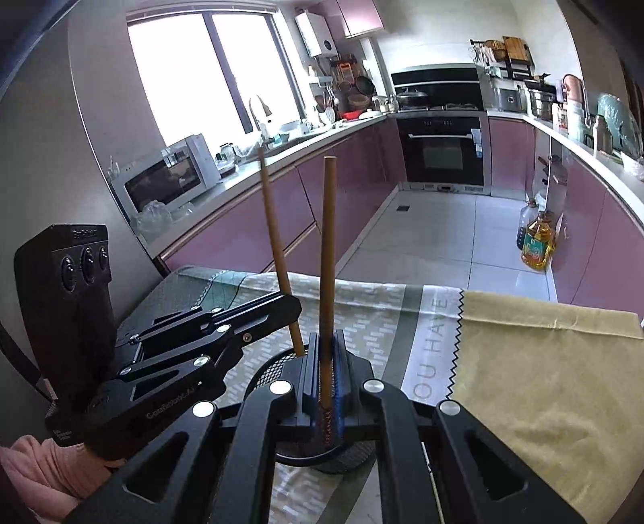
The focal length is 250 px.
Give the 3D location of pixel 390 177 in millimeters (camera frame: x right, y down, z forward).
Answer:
(610, -932, 2075)

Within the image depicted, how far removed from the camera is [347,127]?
4.489ft

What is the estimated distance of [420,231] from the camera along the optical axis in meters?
1.664

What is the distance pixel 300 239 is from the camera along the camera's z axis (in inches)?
45.39

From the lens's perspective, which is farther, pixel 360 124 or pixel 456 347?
pixel 360 124

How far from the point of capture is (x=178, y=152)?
715mm

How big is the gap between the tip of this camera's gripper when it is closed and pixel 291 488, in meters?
0.162

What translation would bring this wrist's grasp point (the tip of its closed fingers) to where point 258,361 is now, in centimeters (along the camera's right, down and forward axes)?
(-8.3, 6.7, 16.4)

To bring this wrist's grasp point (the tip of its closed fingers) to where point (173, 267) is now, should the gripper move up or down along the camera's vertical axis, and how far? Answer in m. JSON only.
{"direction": "up", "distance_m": 0.072}

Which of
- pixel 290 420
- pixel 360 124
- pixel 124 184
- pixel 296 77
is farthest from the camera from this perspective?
pixel 296 77

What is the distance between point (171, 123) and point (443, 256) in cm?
183.7

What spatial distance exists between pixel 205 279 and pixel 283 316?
1.339ft

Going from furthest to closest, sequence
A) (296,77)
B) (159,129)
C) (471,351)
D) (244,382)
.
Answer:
(296,77) → (159,129) → (244,382) → (471,351)

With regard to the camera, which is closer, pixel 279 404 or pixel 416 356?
pixel 279 404

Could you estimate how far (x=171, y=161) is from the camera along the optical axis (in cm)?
70.8

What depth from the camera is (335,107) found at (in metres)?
1.922

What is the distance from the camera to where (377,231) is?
181.4 centimetres

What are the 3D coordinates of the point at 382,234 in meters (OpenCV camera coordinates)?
(0.435, -0.327, 1.761)

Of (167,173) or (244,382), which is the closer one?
(244,382)

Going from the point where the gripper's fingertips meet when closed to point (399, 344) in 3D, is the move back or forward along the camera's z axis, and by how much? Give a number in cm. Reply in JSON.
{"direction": "forward", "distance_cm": 12.6}

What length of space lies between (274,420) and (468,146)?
2273mm

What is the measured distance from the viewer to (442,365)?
219mm

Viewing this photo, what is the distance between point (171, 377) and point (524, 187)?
244.7 centimetres

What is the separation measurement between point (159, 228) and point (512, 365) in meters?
0.838

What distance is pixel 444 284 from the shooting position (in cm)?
124.0

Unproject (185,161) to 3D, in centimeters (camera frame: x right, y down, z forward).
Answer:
(-51.8, -44.3, 74.7)

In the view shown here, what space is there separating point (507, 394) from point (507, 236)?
164.5 cm
